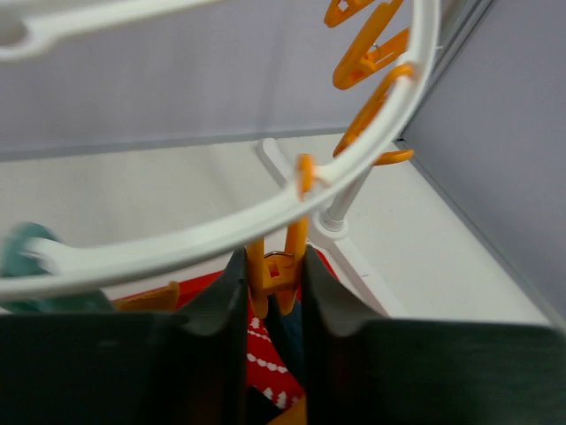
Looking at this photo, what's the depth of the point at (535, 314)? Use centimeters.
54.5 cm from the camera.
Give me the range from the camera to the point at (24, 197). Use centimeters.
Estimated at 40.5 cm.
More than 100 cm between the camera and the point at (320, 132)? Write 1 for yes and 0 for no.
0
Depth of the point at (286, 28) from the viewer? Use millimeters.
That's 499 mm.
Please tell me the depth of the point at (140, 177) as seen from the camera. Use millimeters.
That's 476 mm.
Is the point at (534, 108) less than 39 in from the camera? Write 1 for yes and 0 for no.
1
